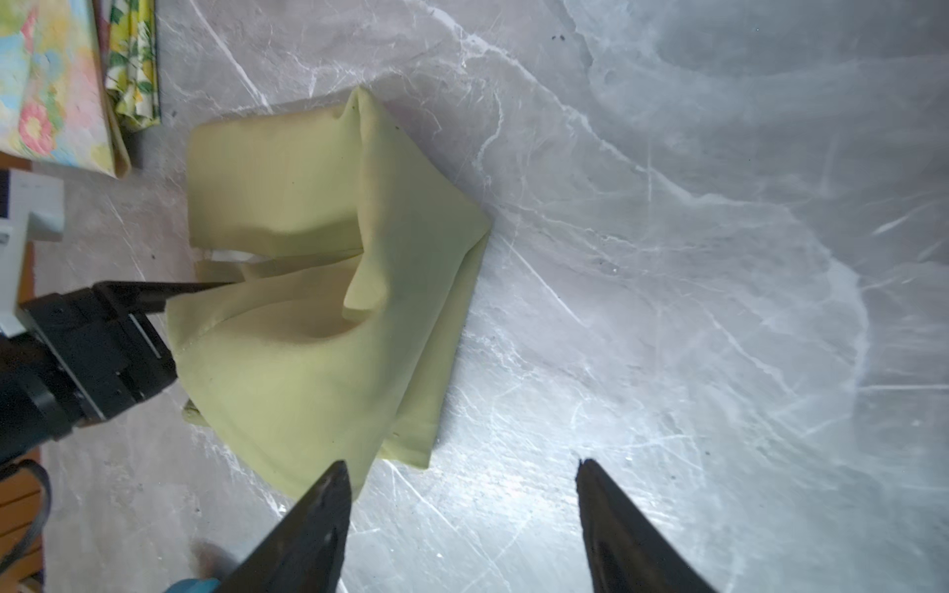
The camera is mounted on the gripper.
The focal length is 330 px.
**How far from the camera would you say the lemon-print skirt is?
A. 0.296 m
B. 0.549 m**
A

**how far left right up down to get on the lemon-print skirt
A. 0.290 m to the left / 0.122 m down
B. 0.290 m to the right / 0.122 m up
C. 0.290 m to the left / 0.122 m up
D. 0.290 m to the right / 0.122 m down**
C

